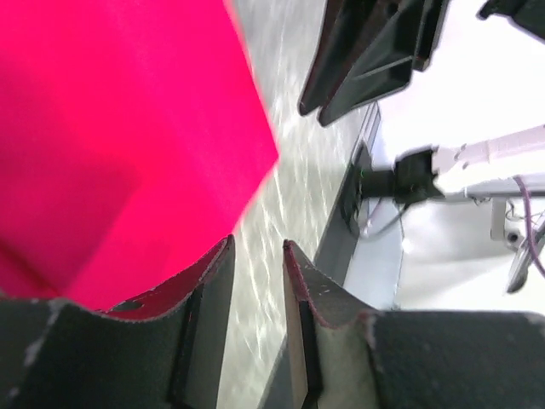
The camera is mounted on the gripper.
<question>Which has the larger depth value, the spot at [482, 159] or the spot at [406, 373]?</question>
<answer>The spot at [482, 159].</answer>
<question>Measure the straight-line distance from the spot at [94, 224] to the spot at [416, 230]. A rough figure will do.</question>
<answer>Roughly 97 cm.</answer>
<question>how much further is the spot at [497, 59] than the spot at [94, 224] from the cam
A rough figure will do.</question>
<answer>Roughly 49 cm.</answer>
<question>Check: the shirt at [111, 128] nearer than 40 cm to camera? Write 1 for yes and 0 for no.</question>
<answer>1</answer>
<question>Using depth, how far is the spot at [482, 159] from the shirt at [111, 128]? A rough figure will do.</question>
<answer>Roughly 48 cm.</answer>
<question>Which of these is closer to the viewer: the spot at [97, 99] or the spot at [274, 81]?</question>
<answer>The spot at [97, 99].</answer>
